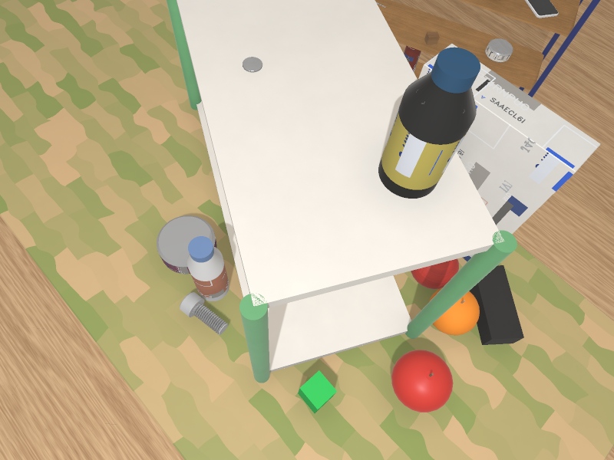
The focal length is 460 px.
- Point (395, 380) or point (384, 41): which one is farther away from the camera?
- Point (395, 380).
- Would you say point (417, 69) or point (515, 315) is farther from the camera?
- Point (417, 69).
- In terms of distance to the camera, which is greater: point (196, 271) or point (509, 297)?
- Point (509, 297).
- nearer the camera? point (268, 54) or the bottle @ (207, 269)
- Point (268, 54).
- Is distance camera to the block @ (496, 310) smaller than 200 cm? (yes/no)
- Yes.
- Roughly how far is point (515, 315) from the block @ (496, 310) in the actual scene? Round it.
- 3 cm.
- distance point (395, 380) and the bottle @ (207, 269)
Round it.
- 28 cm.
